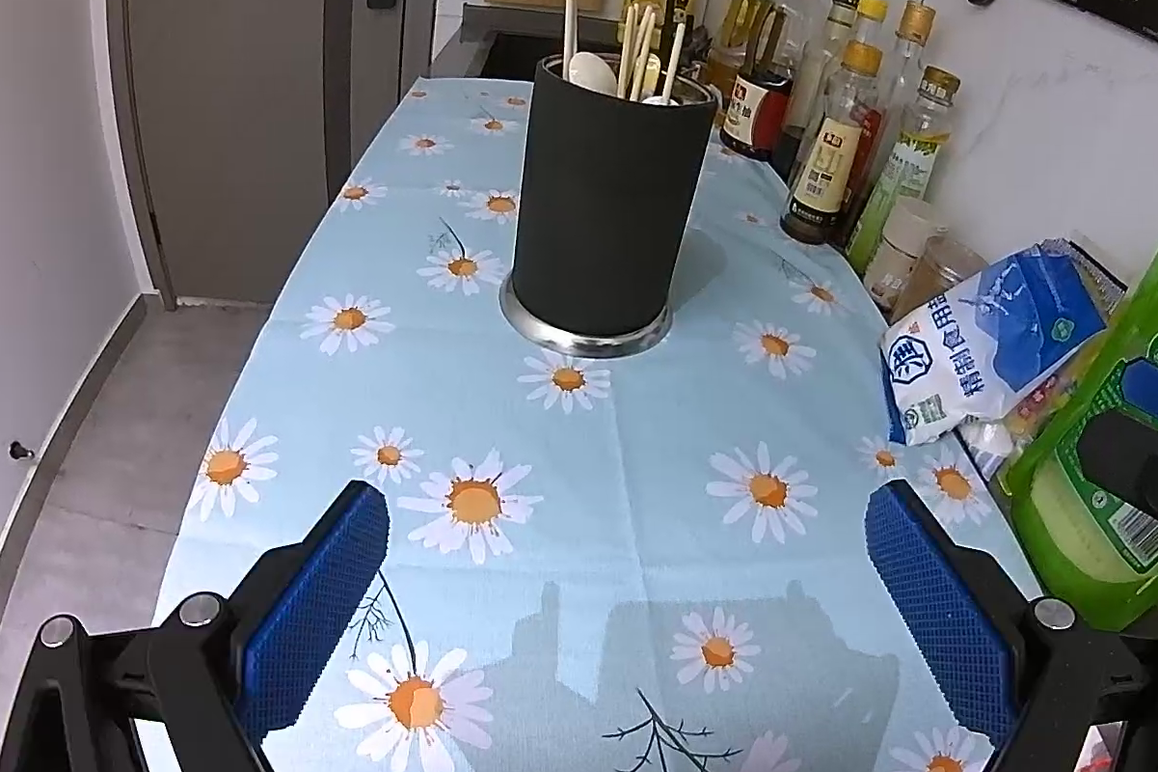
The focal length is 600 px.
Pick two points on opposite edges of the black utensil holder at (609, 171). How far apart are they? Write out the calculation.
Physical size ~ 10.0 cm
Edges: (520, 197), (686, 224)
Size in pixels = sqrt((686 - 520)**2 + (224 - 197)**2) = 168 px
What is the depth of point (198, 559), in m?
0.20
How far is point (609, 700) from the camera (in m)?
0.21
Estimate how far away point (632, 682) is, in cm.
21.5
